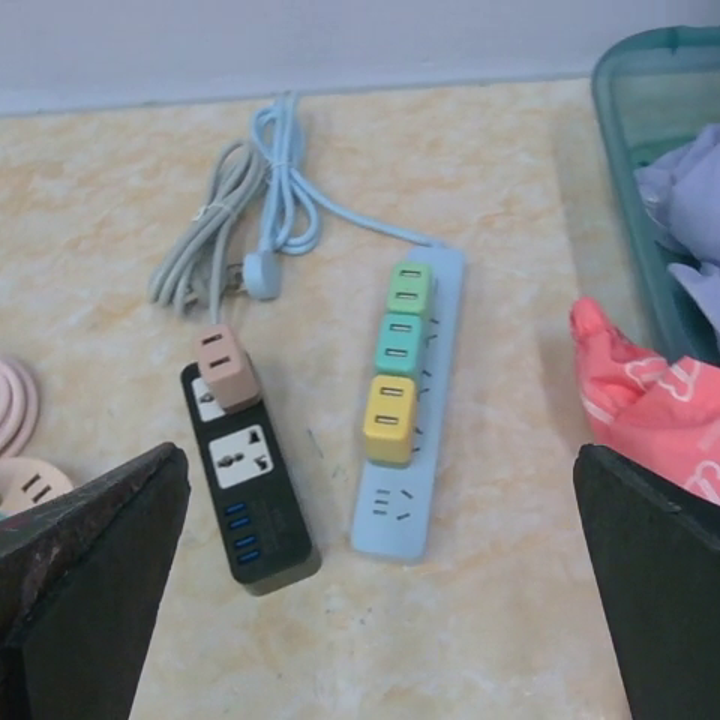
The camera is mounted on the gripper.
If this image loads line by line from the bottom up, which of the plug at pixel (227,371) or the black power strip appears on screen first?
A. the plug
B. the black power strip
B.
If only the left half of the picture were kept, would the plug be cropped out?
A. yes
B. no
B.
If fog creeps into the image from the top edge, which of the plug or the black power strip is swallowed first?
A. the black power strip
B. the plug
B.
